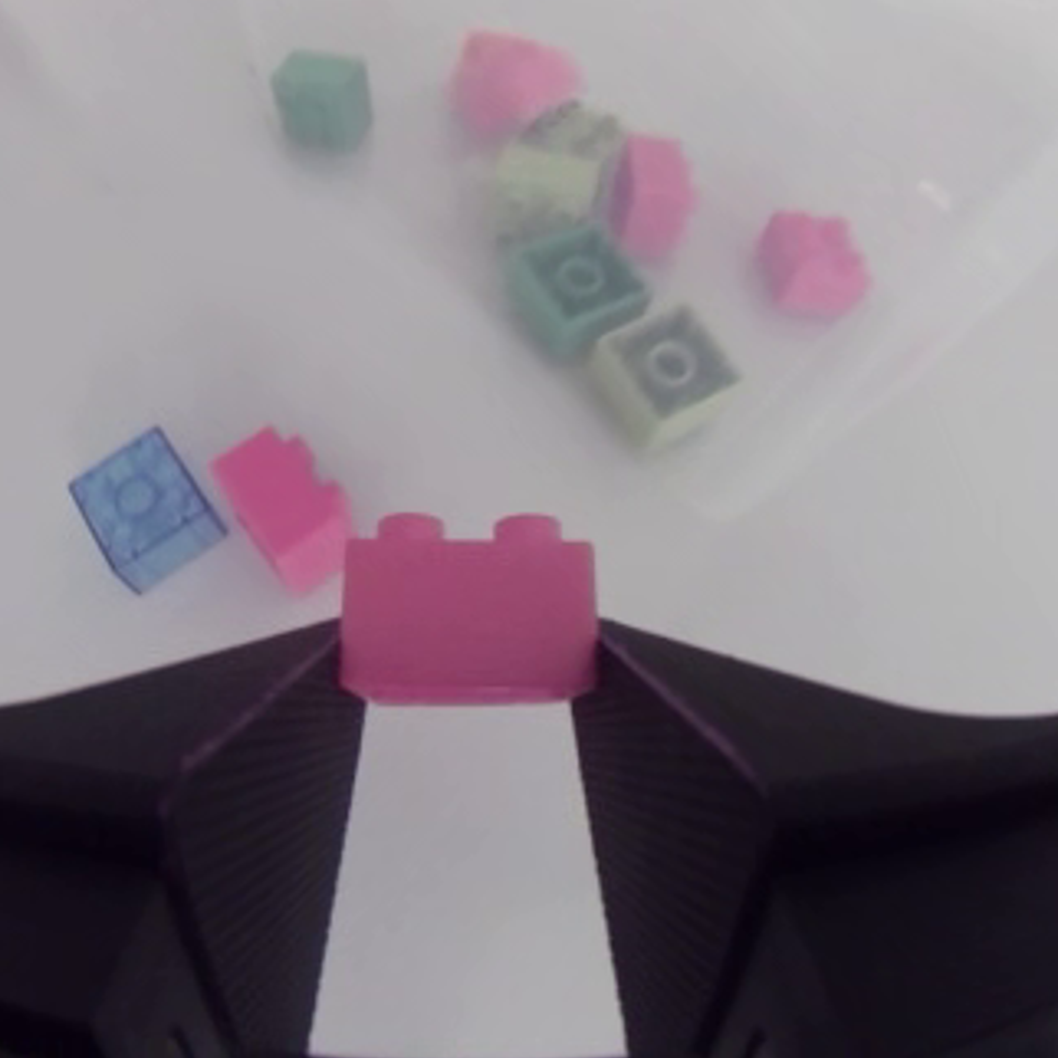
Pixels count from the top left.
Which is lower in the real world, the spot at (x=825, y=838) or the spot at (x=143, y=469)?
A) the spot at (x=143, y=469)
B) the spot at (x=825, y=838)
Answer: A
